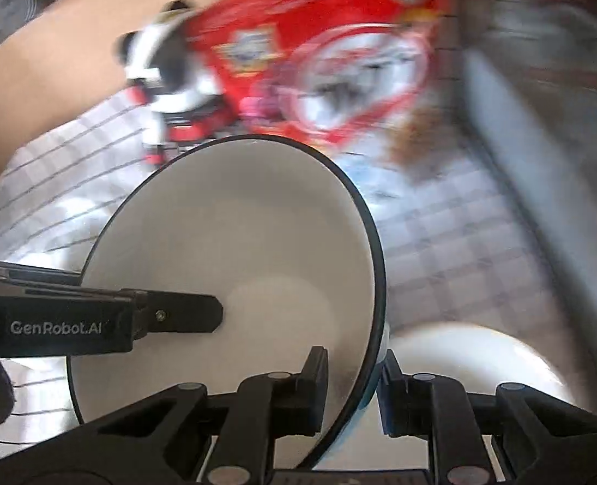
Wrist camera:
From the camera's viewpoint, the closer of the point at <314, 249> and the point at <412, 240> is the point at <314, 249>.
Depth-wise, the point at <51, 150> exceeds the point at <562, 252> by 17 centimeters.
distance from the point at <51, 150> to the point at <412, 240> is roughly 45 centimeters
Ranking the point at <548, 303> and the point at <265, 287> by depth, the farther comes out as the point at <548, 303>.
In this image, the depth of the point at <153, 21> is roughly 29 centimeters.
